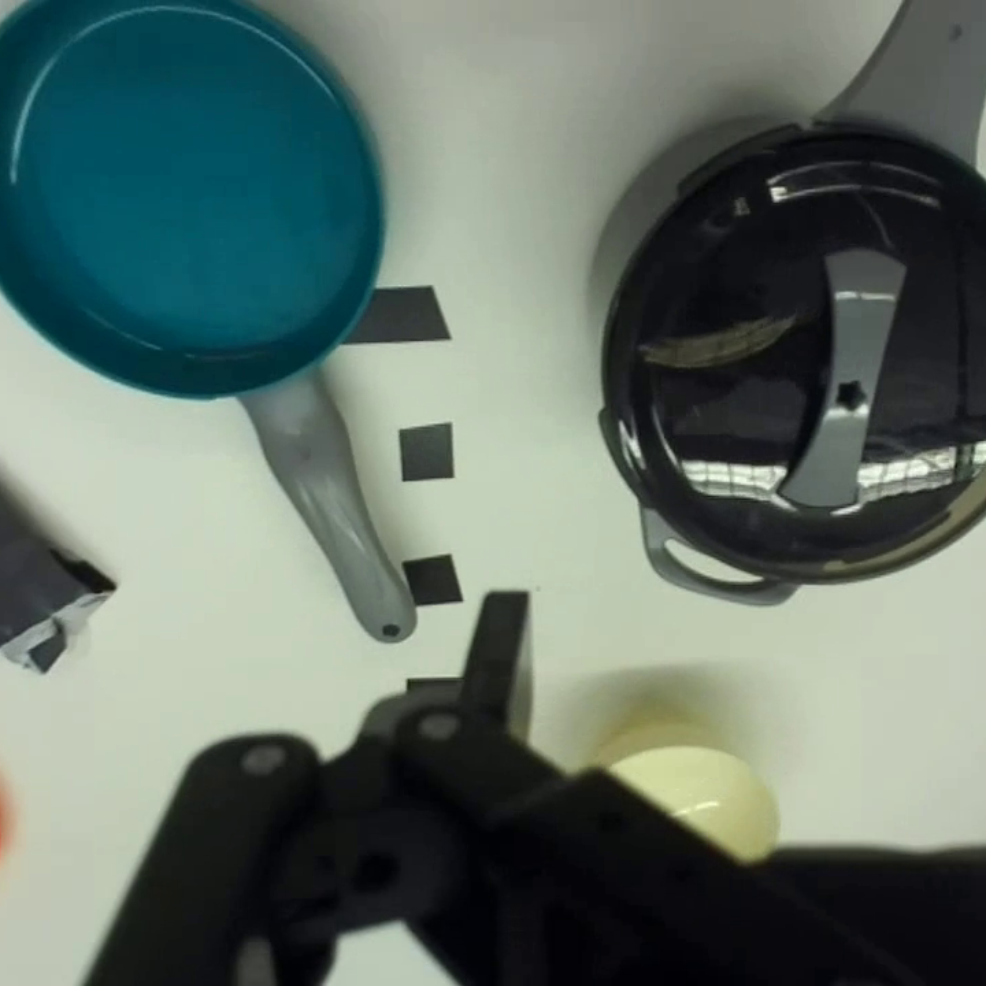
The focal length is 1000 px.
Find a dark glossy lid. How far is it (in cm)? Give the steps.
Pixel: (833, 330)
Opposite edges: (830, 129), (830, 579)
Span in pixels = 579 − 129 = 450 px
Real span ≈ 11.3 cm
Depth = focal length × real span ÷ span in pixels = 1000 × 11.3 ÷ 450 = 25.1 cm
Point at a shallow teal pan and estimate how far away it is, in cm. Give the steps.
Pixel: (169, 169)
Opposite edges: (149, 391), (370, 148)
Span in pixels = √((370 − 149)² + (391 − 148)²) = 328 px
Real span ≈ 9.9 cm
Depth = focal length × real span ÷ span in pixels = 1000 × 9.9 ÷ 328 = 30.2 cm
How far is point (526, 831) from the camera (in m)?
0.091
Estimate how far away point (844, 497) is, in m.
0.254
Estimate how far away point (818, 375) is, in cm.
24.1
